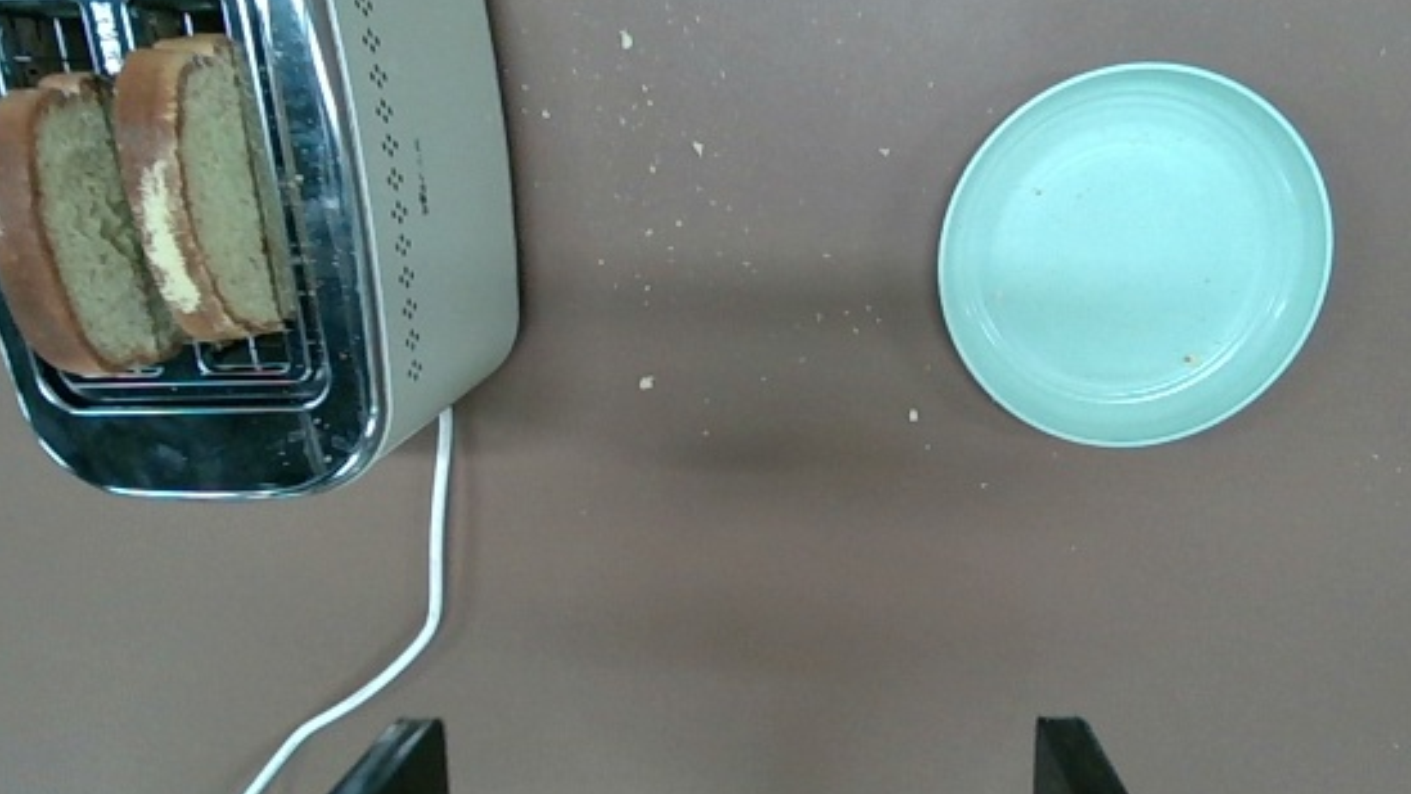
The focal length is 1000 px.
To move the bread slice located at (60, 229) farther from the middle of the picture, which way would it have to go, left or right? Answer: left
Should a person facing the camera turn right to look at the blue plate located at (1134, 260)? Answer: no
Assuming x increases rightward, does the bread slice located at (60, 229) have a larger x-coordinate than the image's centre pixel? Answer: no
